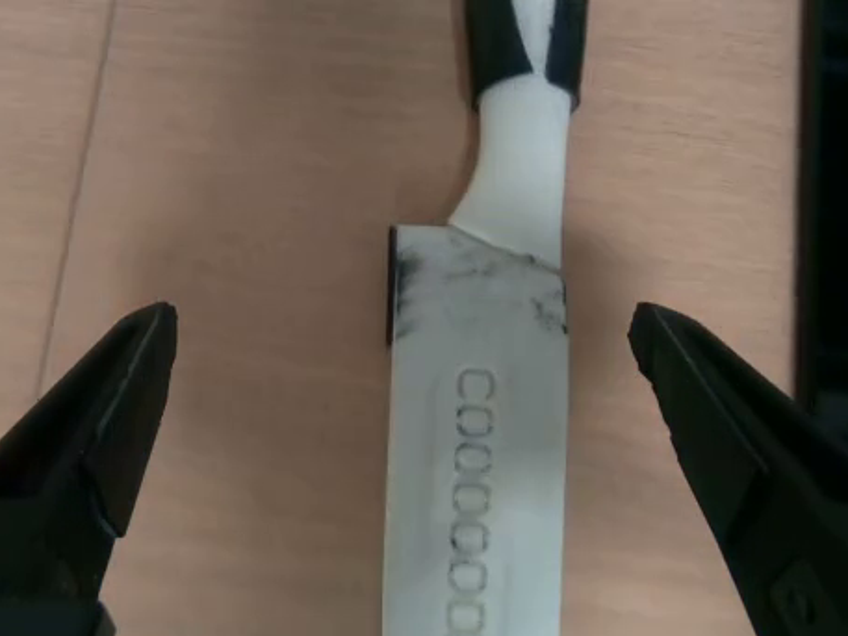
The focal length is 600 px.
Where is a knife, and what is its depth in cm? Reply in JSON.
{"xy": [479, 308], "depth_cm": 15.1}
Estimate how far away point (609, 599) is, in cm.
15.1
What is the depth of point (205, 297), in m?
0.164
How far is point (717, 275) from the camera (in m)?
0.167
